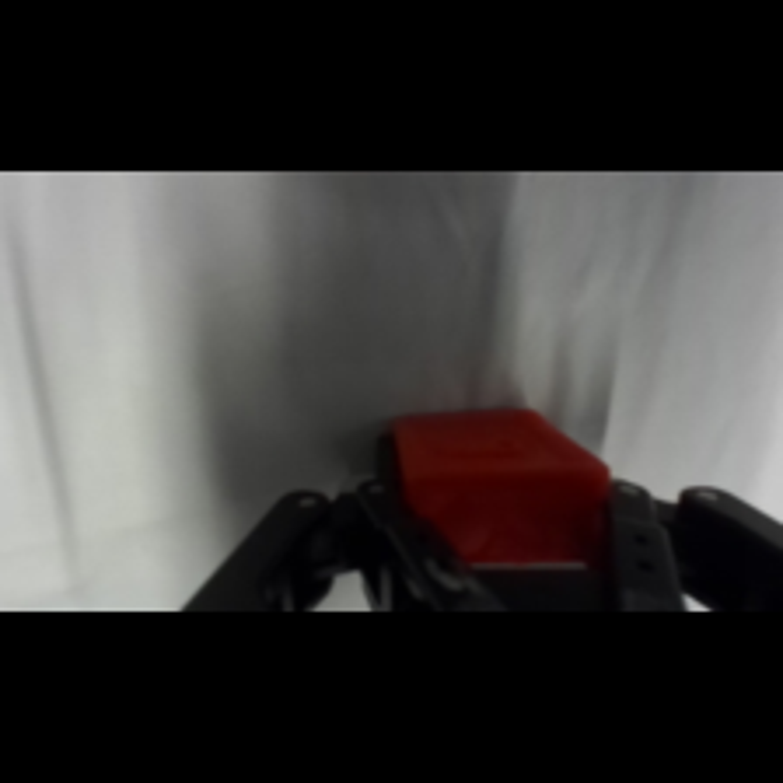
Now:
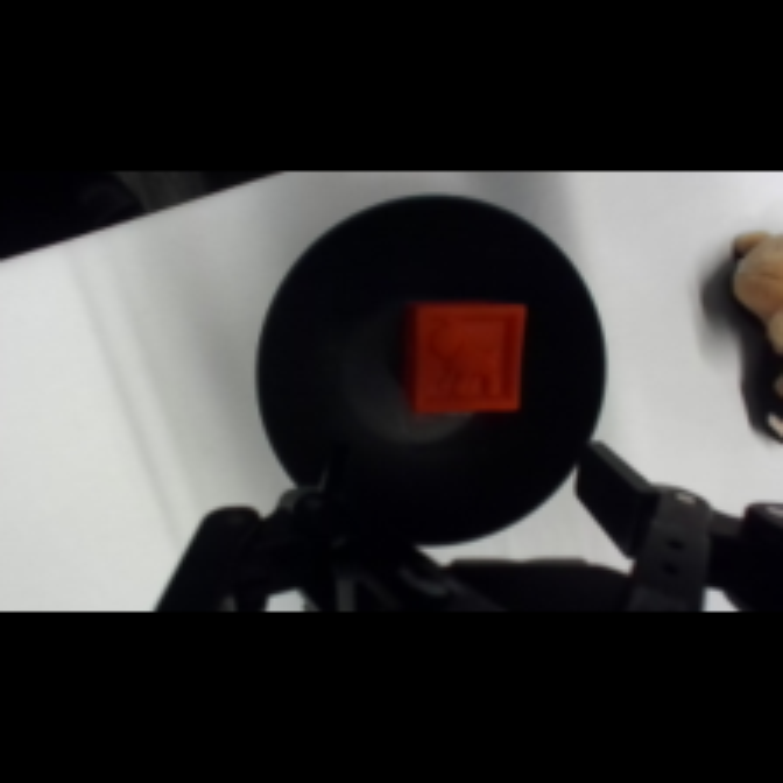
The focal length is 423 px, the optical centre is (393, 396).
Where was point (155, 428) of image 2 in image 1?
out of view
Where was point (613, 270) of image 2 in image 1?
out of view
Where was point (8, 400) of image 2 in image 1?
out of view
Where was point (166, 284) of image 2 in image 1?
out of view
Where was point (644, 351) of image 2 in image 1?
out of view
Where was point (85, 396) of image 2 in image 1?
out of view
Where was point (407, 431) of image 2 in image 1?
out of view
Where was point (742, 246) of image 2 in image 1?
out of view
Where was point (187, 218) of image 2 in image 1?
out of view
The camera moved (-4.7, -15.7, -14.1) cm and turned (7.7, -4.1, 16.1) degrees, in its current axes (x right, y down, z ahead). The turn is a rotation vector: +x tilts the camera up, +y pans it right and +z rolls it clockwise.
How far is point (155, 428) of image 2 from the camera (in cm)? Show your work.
Match in image 1: out of view, so can't triangulate
Depth by eye ≈ 26.0 cm
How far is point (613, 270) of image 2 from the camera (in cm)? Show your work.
Match in image 1: out of view, so can't triangulate
Depth by eye ≈ 26.9 cm
